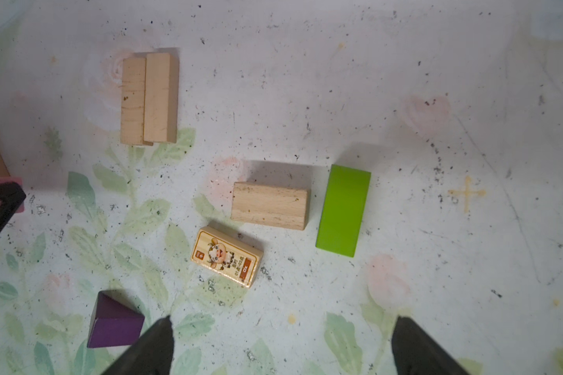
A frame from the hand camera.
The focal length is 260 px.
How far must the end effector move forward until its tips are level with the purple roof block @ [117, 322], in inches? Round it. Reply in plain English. The gripper's remaining advance to be level with the purple roof block @ [117, 322] is 4 in.
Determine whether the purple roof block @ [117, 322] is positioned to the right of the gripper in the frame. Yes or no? no
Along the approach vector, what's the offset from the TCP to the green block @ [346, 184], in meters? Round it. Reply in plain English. Along the tool axis, the green block @ [346, 184] sits beyond the tool tip by 0.11 m.
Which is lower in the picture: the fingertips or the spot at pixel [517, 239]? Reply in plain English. In the picture, the fingertips appear lower than the spot at pixel [517, 239].
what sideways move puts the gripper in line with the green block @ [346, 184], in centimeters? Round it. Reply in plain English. Taken left-right from the claw, the green block @ [346, 184] is located 5 cm right.
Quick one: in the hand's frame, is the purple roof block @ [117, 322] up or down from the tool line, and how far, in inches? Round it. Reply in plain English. The up/down offset of the purple roof block @ [117, 322] from the tool axis, in the end effector's frame, is 5 in down.
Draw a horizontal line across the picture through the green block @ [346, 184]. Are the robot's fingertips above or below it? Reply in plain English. The robot's fingertips appear below the green block @ [346, 184] in the picture.
